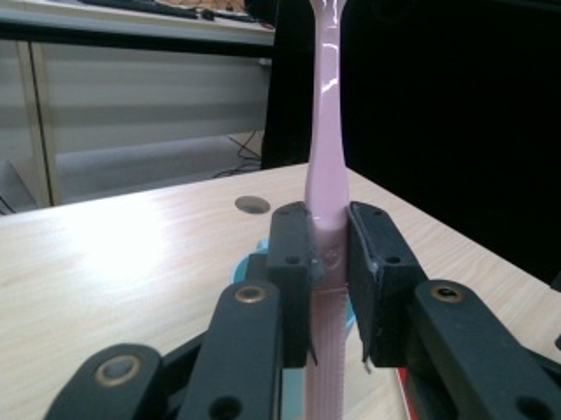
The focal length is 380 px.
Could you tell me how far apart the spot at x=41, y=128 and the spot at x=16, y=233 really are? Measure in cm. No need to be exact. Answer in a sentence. Measured point to point, the spot at x=41, y=128 and the spot at x=16, y=233 are 110 cm apart.
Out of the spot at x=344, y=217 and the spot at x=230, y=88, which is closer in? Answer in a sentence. Looking at the spot at x=344, y=217 and the spot at x=230, y=88, what sits nearer the lens is the spot at x=344, y=217.
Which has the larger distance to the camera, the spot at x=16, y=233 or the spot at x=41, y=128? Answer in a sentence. Of the spot at x=16, y=233 and the spot at x=41, y=128, the more remote from the camera is the spot at x=41, y=128.
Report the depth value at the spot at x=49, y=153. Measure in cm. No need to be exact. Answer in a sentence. The spot at x=49, y=153 has a depth from the camera of 135 cm.
